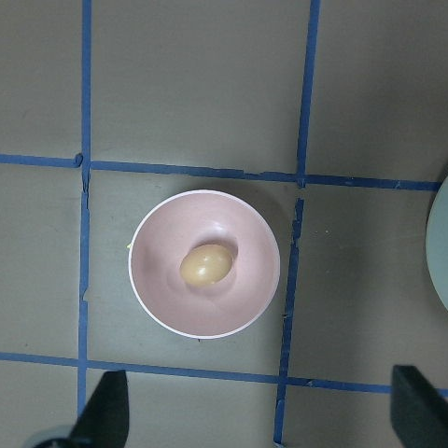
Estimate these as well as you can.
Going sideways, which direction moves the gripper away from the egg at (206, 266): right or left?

right

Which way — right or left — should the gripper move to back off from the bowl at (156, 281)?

right

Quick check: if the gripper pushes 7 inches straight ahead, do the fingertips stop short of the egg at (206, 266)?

Yes.

